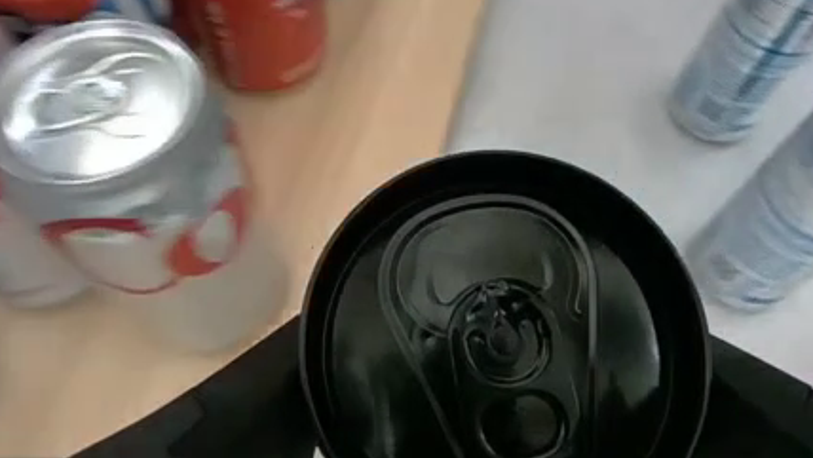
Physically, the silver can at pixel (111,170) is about 12.5 centimeters in length.
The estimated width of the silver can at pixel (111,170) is 5.7 centimeters.
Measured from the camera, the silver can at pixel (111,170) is 14.9 centimeters away.
